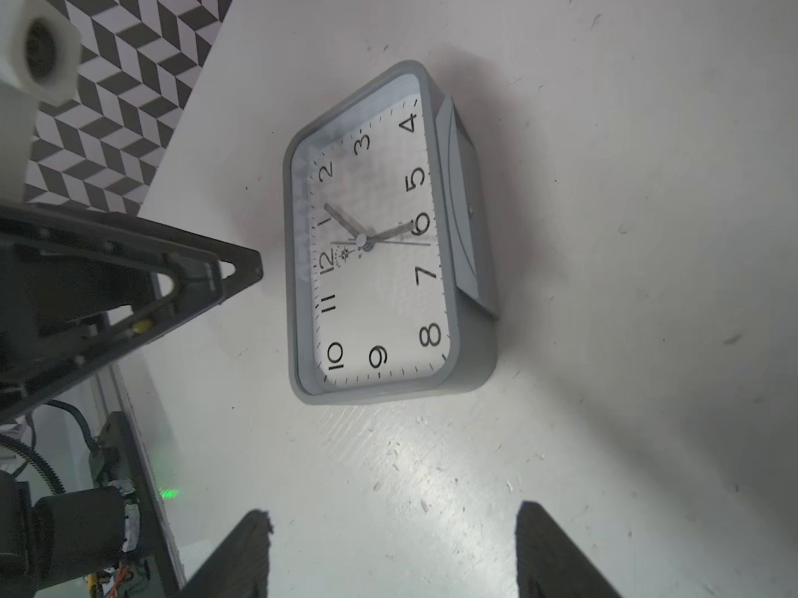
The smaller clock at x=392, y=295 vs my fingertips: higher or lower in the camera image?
higher
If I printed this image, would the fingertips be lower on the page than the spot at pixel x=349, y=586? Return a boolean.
false
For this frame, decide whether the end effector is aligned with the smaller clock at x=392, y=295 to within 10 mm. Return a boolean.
false
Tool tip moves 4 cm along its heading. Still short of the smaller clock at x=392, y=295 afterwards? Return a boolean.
true
